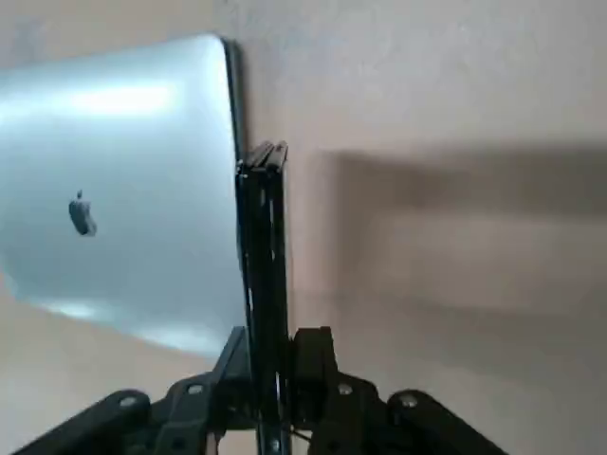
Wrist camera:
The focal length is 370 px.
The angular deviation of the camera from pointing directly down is 30 deg.
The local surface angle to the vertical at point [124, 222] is 89 deg.
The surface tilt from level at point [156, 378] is 0 deg.
